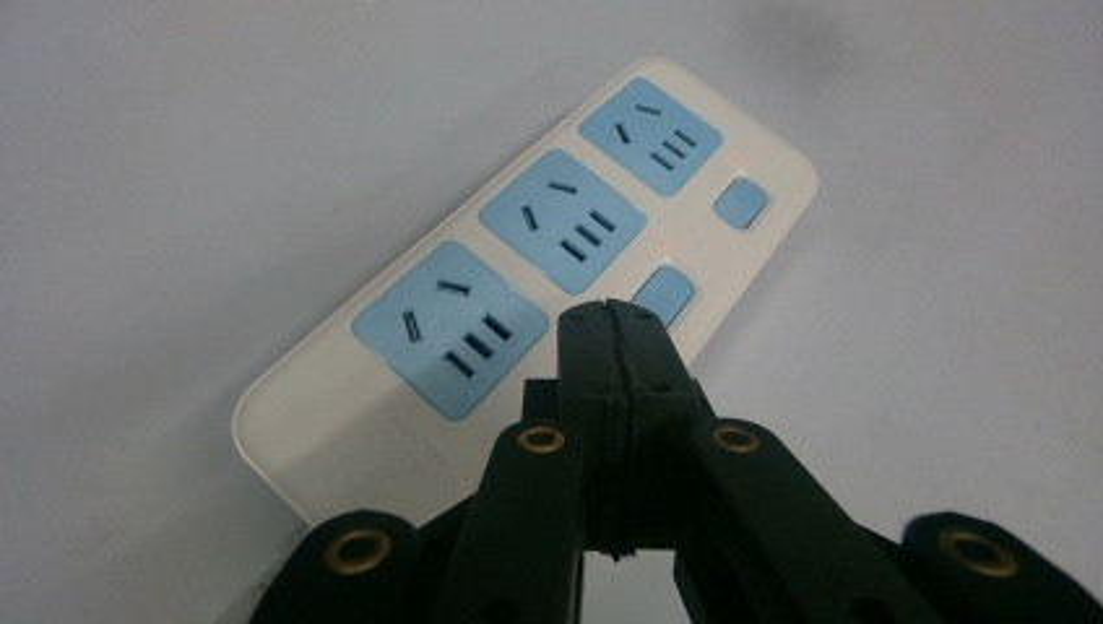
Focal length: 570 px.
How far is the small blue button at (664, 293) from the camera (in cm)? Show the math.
True size ≈ 1.1 cm
Edges: (648, 280), (682, 308)
Apparent size = √((682 - 648)² + (308 - 280)²) = 44 px
Depth = focal length · true size / apparent size = 570 · 1.1 / 44 = 14.2 cm
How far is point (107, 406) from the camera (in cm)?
14.0
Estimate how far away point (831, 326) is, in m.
0.186
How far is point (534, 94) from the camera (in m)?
0.205
